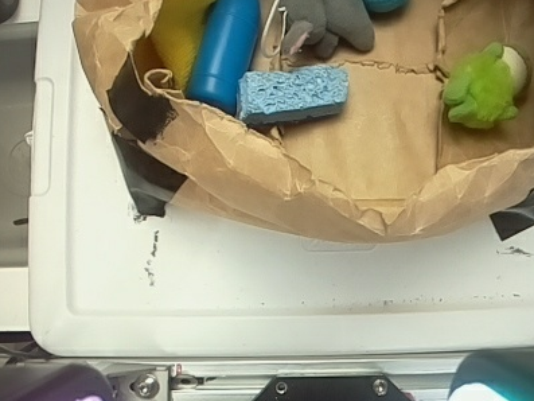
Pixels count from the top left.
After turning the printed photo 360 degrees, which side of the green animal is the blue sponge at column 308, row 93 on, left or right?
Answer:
Left
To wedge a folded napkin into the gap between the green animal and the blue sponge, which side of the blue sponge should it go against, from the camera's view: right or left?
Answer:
Right
